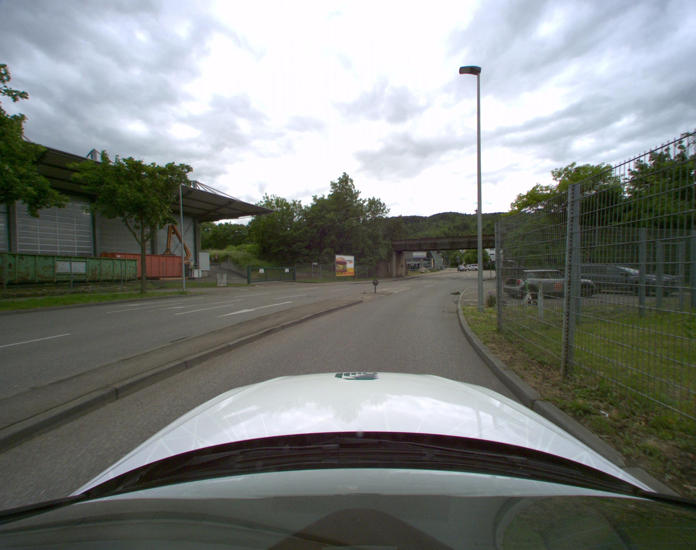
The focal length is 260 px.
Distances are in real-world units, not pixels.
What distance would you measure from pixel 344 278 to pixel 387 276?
30.1 feet

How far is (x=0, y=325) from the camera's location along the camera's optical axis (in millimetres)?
7784

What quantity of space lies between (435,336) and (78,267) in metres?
22.5

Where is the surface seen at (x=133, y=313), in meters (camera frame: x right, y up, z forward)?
(-8.34, -1.48, 9.89)

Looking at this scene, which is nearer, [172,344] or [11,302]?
[172,344]

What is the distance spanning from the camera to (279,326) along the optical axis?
690 centimetres

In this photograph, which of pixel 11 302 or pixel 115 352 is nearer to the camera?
pixel 115 352

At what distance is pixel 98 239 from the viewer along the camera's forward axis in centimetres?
2537

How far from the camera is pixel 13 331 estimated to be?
6934mm

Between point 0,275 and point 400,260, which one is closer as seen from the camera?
point 0,275

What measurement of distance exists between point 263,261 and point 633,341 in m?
41.5

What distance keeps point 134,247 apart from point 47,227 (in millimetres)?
6483

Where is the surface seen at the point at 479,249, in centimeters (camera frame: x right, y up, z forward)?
(424, 80, 869)

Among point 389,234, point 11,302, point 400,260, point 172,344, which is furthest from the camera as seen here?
point 389,234

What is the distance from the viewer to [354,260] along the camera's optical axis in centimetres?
3516

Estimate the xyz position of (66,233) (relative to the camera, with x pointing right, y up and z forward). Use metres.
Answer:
(-25.97, 3.55, 23.66)

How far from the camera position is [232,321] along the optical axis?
8.19 metres

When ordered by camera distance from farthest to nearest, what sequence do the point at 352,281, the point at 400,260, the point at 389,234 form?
1. the point at 389,234
2. the point at 400,260
3. the point at 352,281

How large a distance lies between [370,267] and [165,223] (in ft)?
87.9

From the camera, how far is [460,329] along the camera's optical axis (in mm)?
7102

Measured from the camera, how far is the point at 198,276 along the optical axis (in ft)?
107

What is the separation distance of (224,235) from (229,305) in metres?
77.1

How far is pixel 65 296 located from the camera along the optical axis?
503 inches
